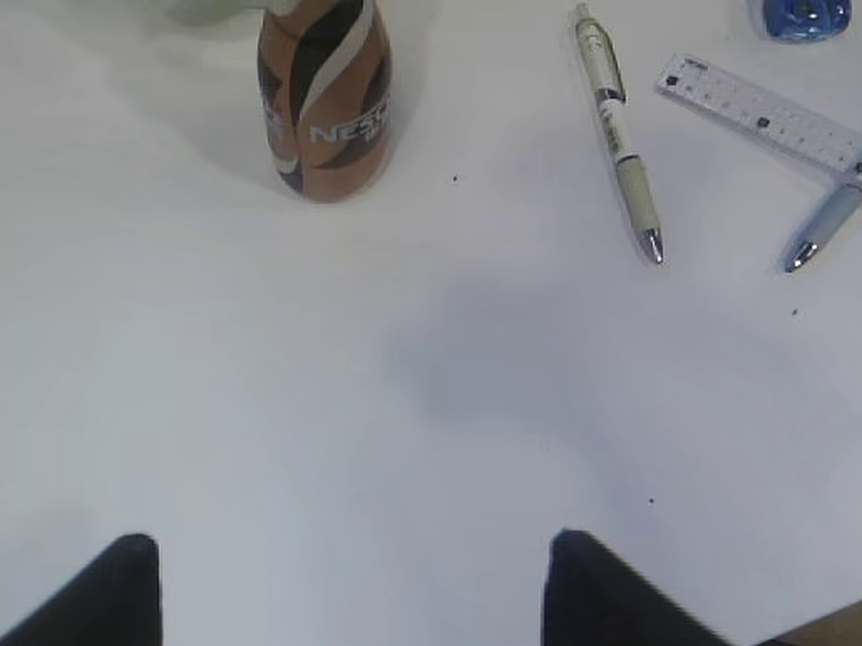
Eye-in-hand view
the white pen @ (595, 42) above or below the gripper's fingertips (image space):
above
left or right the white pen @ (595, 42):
right
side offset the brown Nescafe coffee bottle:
left: 9 millimetres
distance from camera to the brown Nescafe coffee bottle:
304 millimetres
